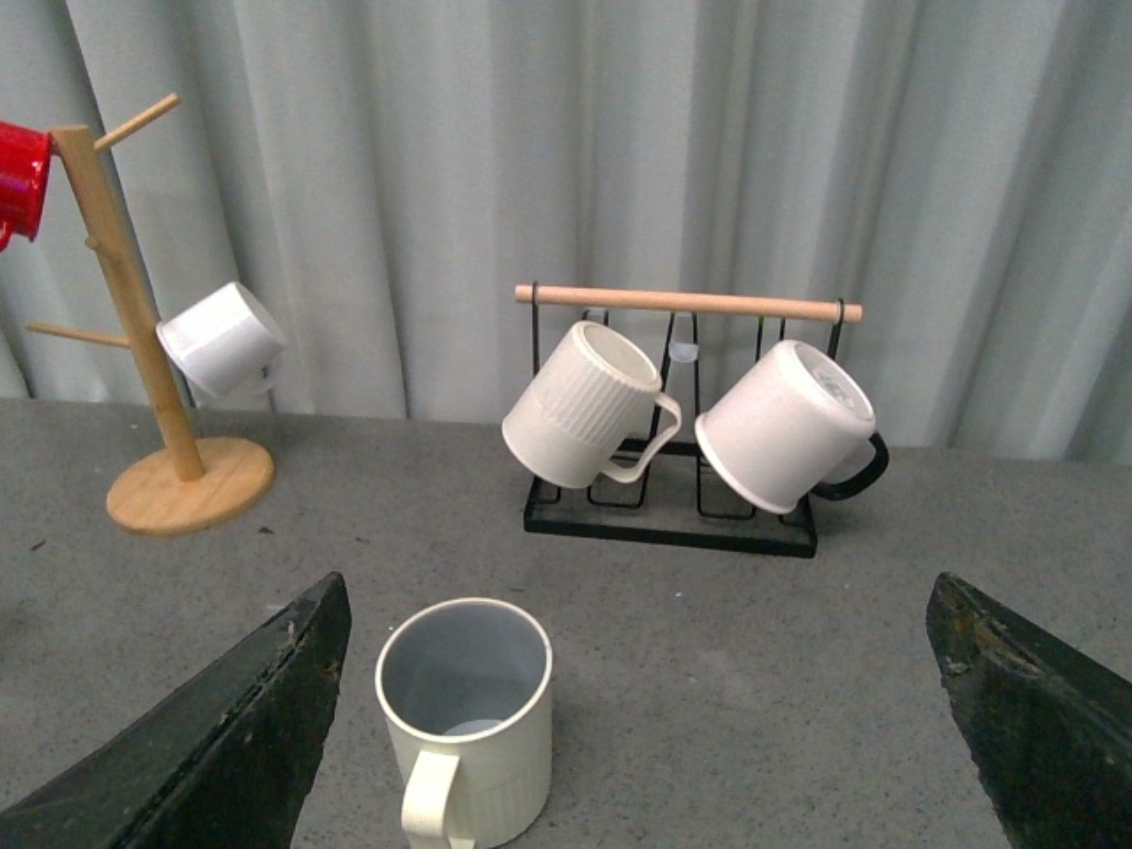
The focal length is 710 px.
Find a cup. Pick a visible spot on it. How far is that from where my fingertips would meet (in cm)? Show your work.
Where the fingertips would meet: at (622, 591), depth ≈ 10.0 cm
Cup: at (462, 676), depth ≈ 38.3 cm
Forward = object depth - fingertip depth = 38.3 - 10.0 = 28.3 cm
Right of the fingertips ≈ -6.5 cm
Down from the fingertips ≈ 11.0 cm
Straight-line distance = sqrt(forward^2 + right^2 + down^2) = sqrt(28.3^2 + (-6.5)^2 + 11.0^2) = 31.1 cm
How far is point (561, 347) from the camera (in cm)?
49.1
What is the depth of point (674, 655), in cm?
44.8
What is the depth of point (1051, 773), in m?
0.077
